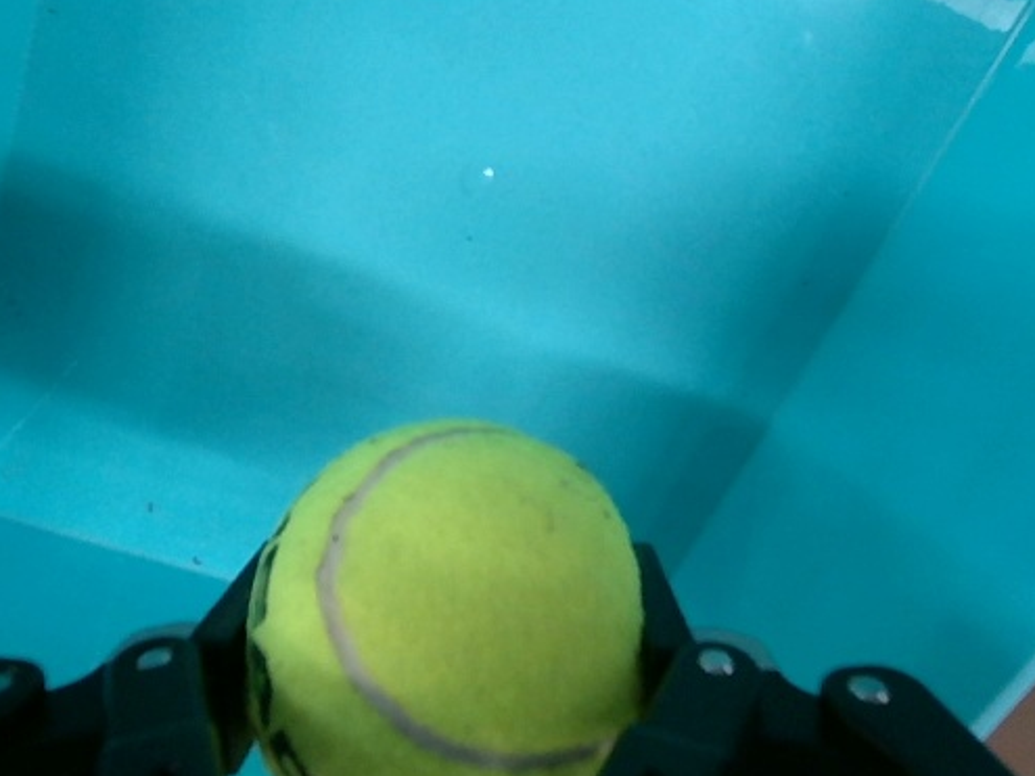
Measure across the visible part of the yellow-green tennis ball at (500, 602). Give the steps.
Actual span ~ 6.2 cm
Edge pixels: (251, 602), (640, 602)
Apparent span = 640 - 251 = 389 px
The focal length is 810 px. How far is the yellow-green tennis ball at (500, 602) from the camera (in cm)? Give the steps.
Depth = focal length * actual span / apparent span = 810 * 6.2 / 389 = 12.9 cm
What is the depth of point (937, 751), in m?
0.094
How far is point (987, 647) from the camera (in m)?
0.154
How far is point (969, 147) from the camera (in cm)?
20.2
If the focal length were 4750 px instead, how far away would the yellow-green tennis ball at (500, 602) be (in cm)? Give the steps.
Depth = focal length * actual span / apparent span = 4750 * 6.2 / 389 = 75.7 cm
